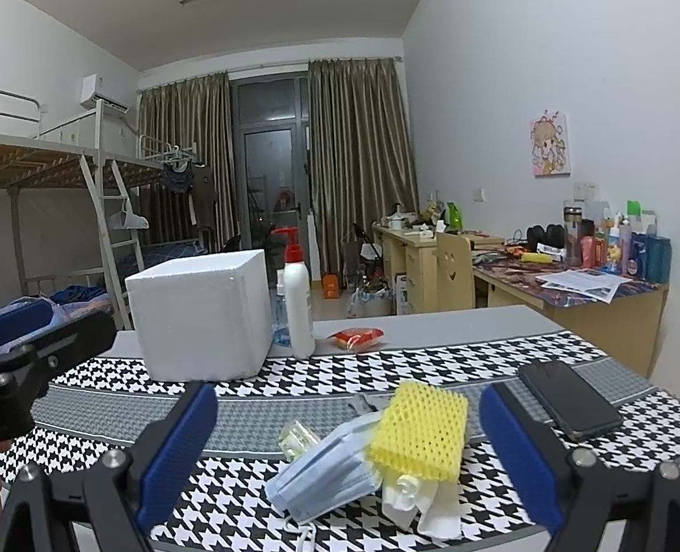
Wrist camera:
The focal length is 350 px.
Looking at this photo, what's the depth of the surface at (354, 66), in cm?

365.1 cm

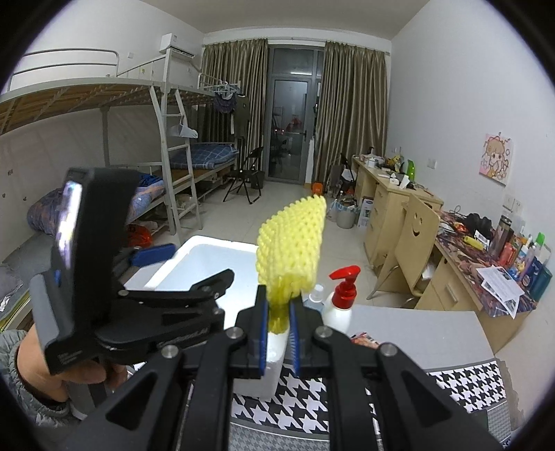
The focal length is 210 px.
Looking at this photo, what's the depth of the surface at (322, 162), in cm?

338.4 cm

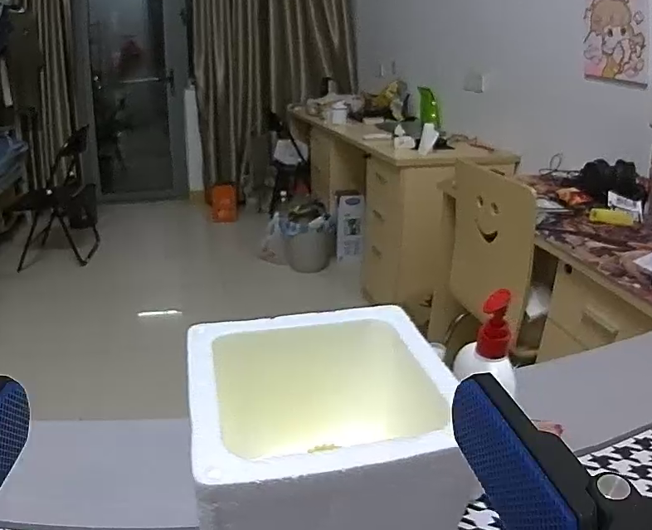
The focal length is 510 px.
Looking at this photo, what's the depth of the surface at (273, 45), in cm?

349.4 cm

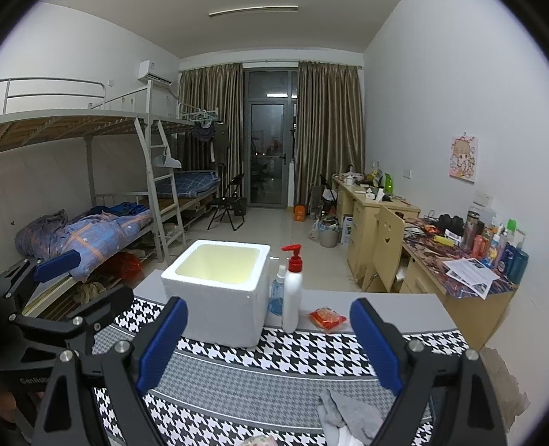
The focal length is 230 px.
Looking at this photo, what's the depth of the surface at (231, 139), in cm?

369.8 cm

